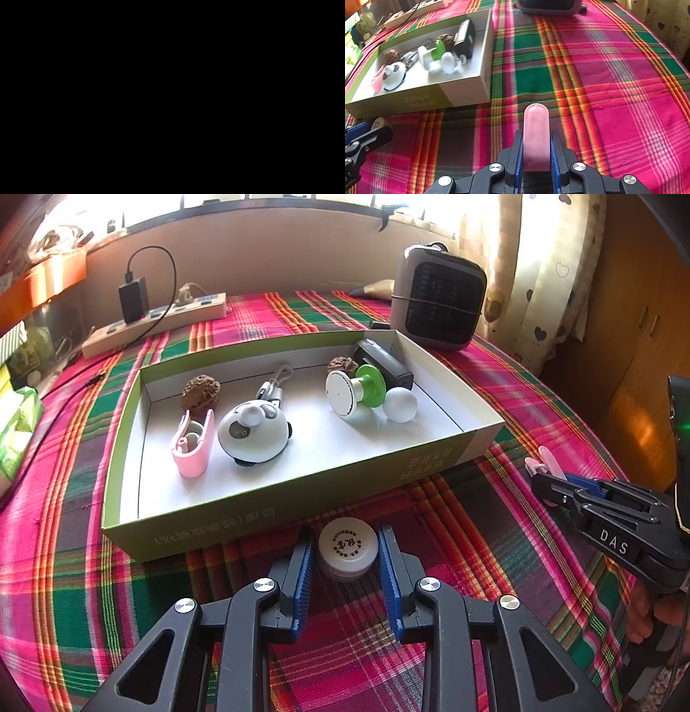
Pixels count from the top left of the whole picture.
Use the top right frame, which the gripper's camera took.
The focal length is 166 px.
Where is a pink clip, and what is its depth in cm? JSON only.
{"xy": [536, 136], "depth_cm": 10.8}
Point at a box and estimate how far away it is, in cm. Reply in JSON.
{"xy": [465, 93], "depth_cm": 13.6}
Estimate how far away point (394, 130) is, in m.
0.134
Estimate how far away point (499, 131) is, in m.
0.136
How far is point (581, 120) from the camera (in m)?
0.139
